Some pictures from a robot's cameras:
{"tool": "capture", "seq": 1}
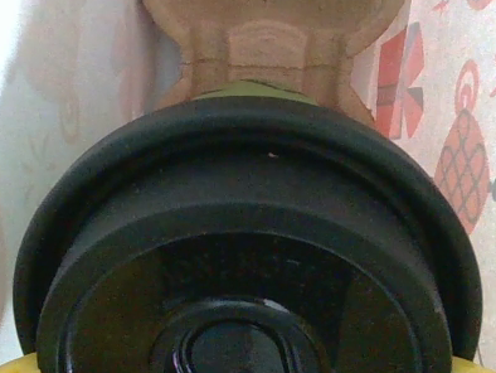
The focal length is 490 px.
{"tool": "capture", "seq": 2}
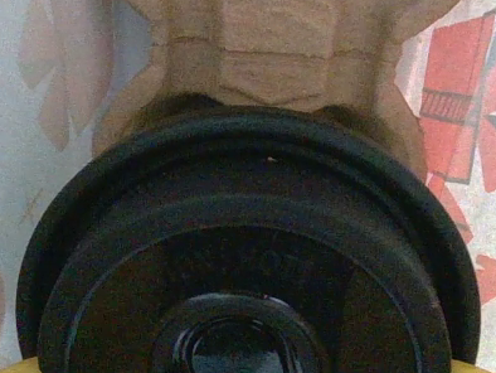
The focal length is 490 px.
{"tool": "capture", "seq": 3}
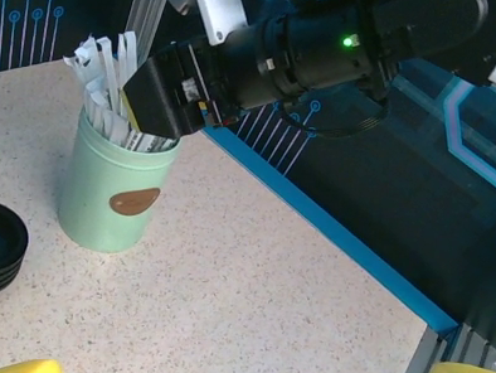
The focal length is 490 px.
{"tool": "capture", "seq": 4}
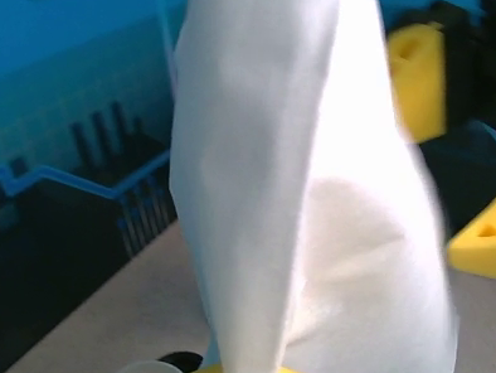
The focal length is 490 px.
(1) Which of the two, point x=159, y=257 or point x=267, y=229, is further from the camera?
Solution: point x=159, y=257
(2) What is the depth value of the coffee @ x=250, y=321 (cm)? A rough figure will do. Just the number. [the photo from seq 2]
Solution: 8
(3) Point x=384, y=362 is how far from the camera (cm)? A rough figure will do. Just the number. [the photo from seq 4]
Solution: 12
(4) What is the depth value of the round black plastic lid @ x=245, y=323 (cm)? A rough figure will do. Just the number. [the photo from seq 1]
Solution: 8
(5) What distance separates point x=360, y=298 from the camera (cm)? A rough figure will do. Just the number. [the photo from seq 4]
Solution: 10
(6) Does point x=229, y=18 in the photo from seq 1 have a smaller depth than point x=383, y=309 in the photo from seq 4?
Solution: No.
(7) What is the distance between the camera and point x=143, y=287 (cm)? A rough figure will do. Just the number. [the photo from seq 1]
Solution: 7
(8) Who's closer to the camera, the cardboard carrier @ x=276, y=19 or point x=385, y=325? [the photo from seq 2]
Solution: point x=385, y=325
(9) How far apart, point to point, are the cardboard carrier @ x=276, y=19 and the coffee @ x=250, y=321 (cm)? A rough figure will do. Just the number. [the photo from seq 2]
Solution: 8
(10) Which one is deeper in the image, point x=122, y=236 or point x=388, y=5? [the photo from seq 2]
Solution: point x=388, y=5
